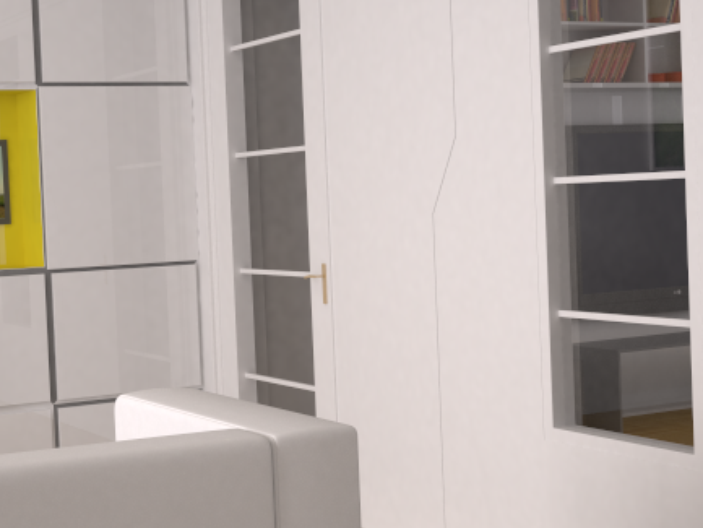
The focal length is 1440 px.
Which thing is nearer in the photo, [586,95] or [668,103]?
[668,103]

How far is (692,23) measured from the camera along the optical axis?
3.94 m

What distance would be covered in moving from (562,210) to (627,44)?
57 centimetres

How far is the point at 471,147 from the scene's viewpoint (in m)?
4.82

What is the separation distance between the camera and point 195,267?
6698mm

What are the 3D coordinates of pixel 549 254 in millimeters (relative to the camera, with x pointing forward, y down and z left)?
(4525, -31, -609)

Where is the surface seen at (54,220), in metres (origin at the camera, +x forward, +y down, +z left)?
(6.33, -0.20, 1.32)

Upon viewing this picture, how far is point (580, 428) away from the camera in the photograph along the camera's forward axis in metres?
4.50

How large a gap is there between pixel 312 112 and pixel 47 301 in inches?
61.6

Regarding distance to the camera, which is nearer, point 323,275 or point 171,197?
point 323,275

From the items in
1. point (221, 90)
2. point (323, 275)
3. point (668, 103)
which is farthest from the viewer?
point (221, 90)

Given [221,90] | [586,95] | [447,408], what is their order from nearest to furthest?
[586,95] → [447,408] → [221,90]

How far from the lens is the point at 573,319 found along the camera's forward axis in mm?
4497

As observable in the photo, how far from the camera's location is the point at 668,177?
13.5ft

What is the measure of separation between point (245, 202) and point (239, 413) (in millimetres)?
3590

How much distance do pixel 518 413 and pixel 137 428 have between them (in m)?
1.82

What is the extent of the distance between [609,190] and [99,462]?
2294mm

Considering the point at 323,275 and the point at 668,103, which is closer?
the point at 668,103

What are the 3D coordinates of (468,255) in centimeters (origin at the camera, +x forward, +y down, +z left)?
(487, -3, -39)

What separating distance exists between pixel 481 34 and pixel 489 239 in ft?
2.19

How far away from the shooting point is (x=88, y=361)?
21.1ft

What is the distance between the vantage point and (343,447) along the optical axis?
269 centimetres

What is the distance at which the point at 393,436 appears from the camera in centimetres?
534
